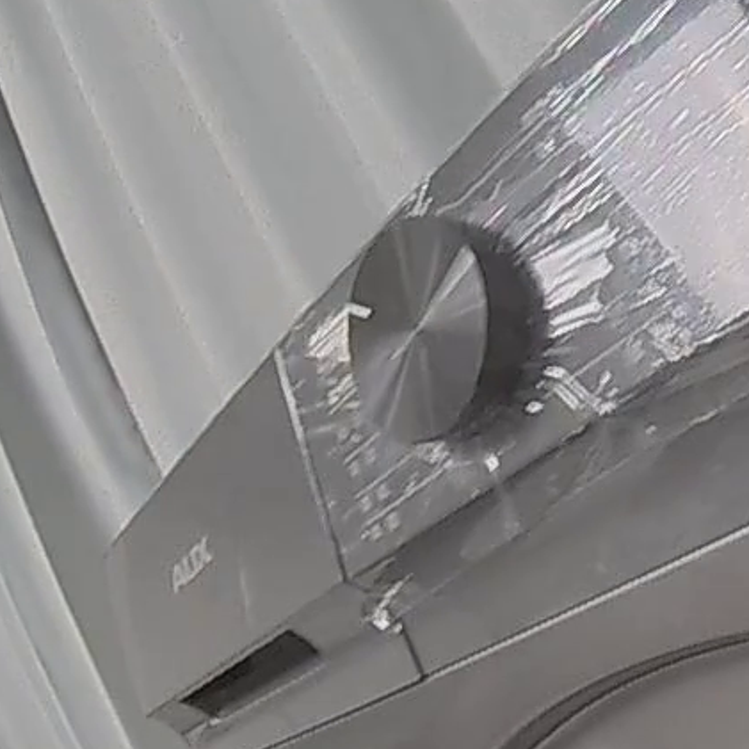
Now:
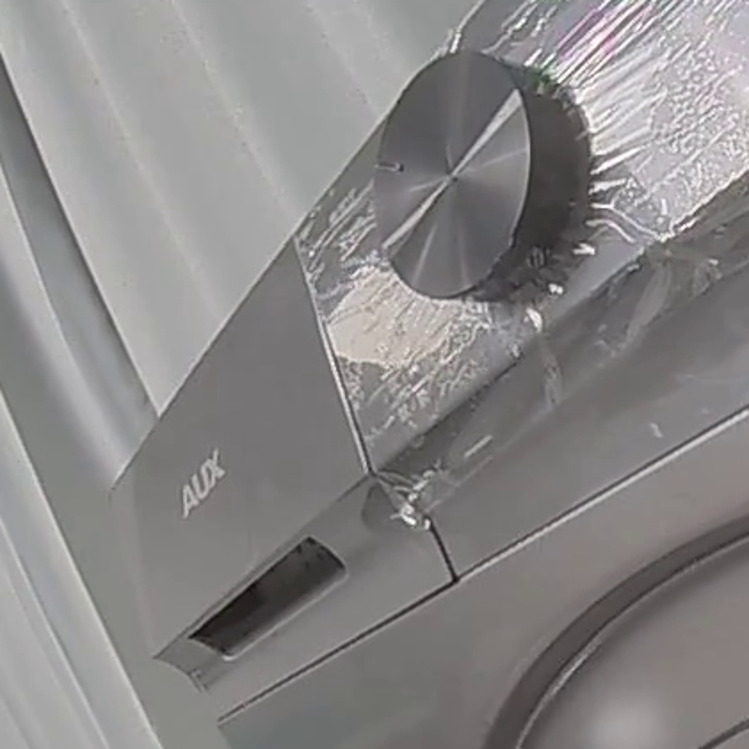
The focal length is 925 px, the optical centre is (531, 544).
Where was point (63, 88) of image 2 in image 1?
[60, 117]
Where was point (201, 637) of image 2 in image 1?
[191, 702]
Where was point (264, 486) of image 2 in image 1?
[247, 578]
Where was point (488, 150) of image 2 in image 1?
[447, 308]
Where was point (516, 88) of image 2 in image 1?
[473, 251]
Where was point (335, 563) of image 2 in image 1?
[314, 652]
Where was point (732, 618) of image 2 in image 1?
[670, 729]
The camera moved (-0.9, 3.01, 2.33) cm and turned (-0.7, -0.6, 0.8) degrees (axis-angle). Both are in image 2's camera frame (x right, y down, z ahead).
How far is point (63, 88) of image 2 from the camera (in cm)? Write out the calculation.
Match in image 1: (60, 117)
Lens distortion: too large to triangulate
Depth ≈ 115.0 cm
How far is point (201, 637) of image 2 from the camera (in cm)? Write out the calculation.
Match in image 1: (191, 702)
Lens distortion: too large to triangulate
Depth ≈ 38.9 cm
